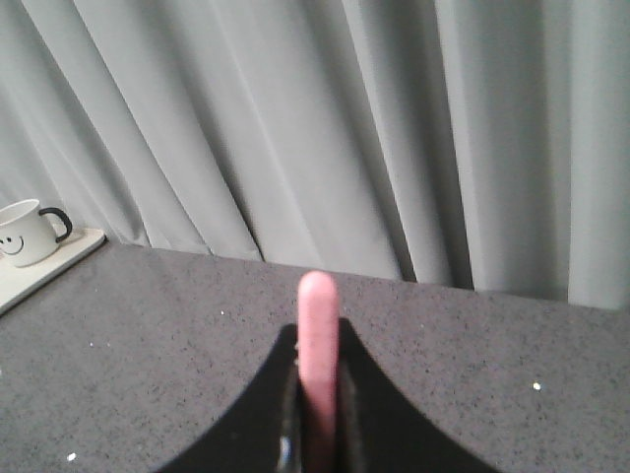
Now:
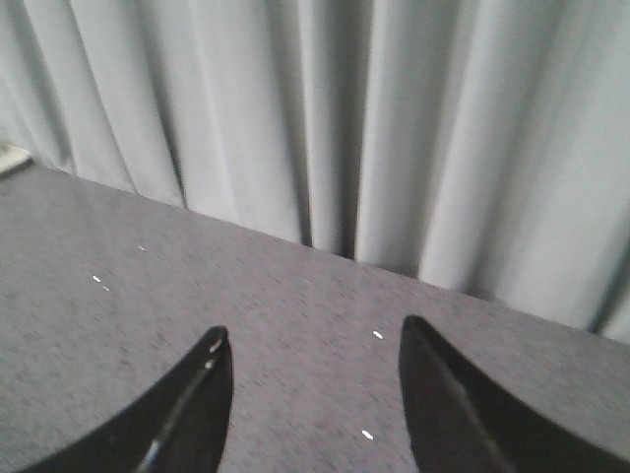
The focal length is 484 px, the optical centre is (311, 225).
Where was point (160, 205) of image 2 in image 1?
[237, 262]
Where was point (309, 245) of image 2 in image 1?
[412, 280]
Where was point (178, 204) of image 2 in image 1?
[255, 258]
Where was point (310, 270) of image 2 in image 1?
[421, 310]
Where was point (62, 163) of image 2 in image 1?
[135, 236]
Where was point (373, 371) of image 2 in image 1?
[542, 440]
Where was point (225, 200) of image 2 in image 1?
[306, 244]
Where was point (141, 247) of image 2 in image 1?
[221, 312]
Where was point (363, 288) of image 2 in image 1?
[496, 324]
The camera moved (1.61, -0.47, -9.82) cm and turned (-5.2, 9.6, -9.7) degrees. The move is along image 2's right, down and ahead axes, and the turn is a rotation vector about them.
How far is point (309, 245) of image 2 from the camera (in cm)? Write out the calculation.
In image 1: (412, 280)
Lens distortion: small
Without the rotation = (412, 280) rotated by (5.2, -9.6, 9.7) degrees = (323, 244)
Parallax in x = 323 - 309 = 14 px
Pixels from centre = 323 - 311 = 12 px
Depth = (focal length * move right - pixels from centre * move ahead) / parallax = (484 * 1.61 - 12 * (-9.82)) / 14 = (779.24 - (-117.84)) / 14 = 897.08 / 14 = 64.1 cm
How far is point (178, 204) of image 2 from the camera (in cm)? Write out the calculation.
In image 1: (255, 258)
Lens distortion: small
Without the rotation = (255, 258) rotated by (5.2, -9.6, 9.7) degrees = (170, 197)
Parallax in x = 170 - 178 = -8 px, too small to triangulate
Estimated depth: about 71.9 cm
